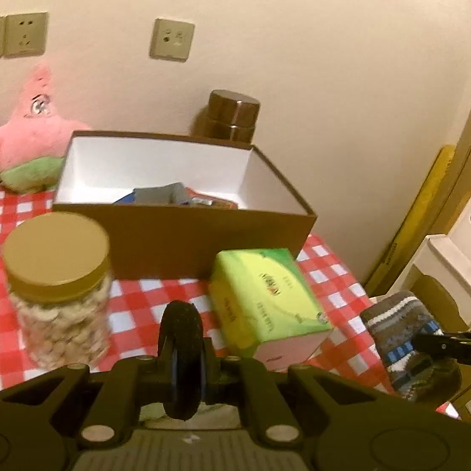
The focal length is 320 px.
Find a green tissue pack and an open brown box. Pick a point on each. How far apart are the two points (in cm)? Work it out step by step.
Green tissue pack: pixel (266, 303), depth ≈ 31.8 cm
Open brown box: pixel (181, 240), depth ≈ 38.6 cm
Offset in the image plane ≈ 11.4 cm
Depth offset = 38.6 − 31.8 = 6.8 cm
Straight-line distance = √(offset in the image plane² + depth offset²) = √(11.4² + 6.8²) = 13.3 cm
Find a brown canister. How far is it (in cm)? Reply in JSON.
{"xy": [232, 113], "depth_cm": 57.8}
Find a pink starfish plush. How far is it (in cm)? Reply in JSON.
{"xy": [30, 135], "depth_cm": 44.9}
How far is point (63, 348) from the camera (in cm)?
27.3
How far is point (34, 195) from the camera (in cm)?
52.3
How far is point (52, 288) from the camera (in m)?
0.218
